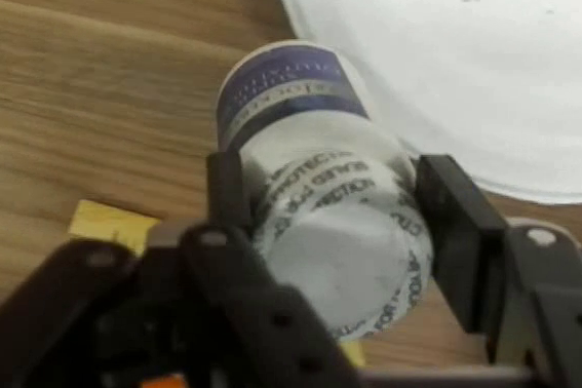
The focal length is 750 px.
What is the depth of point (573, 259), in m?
0.120
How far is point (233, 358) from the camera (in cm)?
9.5
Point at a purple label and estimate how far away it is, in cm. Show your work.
Location: (291, 80)
Edges: (217, 107), (346, 74)
Span in the image = sqrt((346 - 217)^2 + (107 - 74)^2) = 133 px
Physical span: about 3.7 cm
Depth = focal length * physical span / span in the image = 750 * 3.7 / 133 = 20.9 cm
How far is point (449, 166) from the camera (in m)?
0.157
